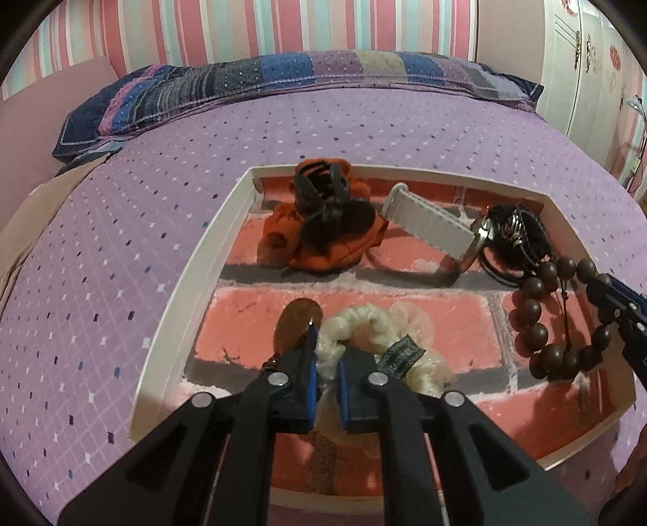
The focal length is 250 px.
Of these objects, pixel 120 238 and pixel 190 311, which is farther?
pixel 120 238

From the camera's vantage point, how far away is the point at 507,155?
319 mm

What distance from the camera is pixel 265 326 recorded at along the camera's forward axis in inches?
5.85

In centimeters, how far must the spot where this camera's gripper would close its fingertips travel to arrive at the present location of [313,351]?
3.5

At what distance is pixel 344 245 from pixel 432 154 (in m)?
0.234

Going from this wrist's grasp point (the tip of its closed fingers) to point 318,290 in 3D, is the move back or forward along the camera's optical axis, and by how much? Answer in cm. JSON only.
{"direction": "forward", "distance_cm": 3.4}

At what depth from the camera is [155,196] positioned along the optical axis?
0.274 m

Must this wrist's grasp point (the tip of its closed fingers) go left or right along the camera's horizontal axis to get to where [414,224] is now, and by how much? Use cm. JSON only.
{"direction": "right", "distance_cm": 5.6}

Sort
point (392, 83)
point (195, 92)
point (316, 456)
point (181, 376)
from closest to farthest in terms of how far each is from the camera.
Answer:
point (316, 456), point (181, 376), point (195, 92), point (392, 83)

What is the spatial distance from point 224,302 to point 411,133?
369 mm

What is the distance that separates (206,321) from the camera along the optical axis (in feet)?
0.496

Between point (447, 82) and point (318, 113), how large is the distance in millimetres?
644

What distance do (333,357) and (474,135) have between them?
0.488m

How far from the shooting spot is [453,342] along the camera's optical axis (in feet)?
0.437

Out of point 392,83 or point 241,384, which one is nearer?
point 241,384

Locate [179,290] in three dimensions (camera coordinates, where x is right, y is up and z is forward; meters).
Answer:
(-0.086, -0.015, 0.131)

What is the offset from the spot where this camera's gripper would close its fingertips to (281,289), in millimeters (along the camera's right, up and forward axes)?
(-28, 18, 35)

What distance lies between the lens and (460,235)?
0.440 feet

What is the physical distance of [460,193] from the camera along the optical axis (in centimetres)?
21.3

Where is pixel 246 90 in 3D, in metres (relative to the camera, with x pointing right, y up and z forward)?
(-0.240, 0.547, 0.612)

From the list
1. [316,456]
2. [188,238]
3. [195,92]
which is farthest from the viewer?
[195,92]

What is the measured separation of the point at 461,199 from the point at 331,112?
362 millimetres

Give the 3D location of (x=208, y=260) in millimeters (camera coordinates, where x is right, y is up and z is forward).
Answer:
(-81, 3, 162)

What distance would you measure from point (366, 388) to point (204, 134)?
54.7 cm

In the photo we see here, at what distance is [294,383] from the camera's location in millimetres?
78

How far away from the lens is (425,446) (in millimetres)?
47

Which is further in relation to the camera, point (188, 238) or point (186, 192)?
point (186, 192)
